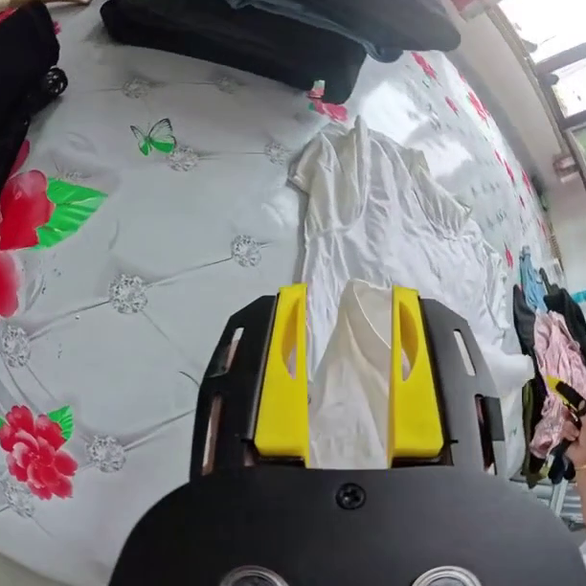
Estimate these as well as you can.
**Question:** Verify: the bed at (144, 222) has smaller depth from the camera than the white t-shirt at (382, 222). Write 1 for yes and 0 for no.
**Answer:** 1

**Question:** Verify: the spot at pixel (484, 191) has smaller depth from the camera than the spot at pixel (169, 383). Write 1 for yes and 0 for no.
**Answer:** 0

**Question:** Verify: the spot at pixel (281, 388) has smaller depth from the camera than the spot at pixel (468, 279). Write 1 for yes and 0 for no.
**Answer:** 1

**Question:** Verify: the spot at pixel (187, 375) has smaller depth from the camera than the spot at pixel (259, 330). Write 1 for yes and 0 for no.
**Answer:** 0

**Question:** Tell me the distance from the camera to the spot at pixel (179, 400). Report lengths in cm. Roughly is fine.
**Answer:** 22

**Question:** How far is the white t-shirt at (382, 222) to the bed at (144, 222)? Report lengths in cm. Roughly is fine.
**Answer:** 33

